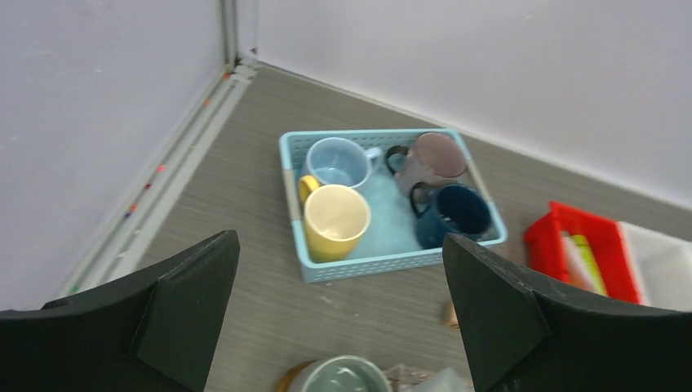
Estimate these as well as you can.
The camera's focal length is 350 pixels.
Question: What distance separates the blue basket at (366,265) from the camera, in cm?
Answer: The range from the camera to the blue basket at (366,265) is 45.3cm.

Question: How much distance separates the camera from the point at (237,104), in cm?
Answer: The z-distance from the camera to the point at (237,104) is 63.0cm.

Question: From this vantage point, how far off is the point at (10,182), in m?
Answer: The point at (10,182) lies at roughly 0.338m from the camera.

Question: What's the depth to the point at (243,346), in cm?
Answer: Measured from the camera, the point at (243,346) is 42.5cm away.

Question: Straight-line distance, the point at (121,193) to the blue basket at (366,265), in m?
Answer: Between the point at (121,193) and the blue basket at (366,265), the distance is 0.381m.

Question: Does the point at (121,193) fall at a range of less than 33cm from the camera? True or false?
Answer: false

